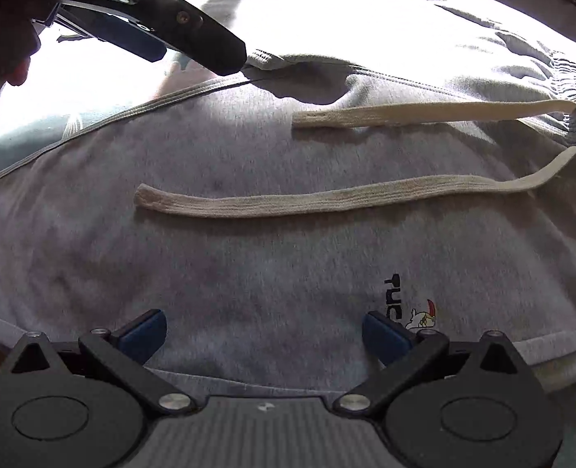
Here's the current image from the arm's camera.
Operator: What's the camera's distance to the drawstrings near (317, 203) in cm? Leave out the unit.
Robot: 18
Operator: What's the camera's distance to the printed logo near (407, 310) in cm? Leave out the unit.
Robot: 15
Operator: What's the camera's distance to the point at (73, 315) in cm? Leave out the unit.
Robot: 17
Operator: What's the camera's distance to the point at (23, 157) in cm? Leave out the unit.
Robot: 25
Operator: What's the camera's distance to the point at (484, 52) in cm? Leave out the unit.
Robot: 23
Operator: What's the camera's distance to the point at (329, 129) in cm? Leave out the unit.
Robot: 20
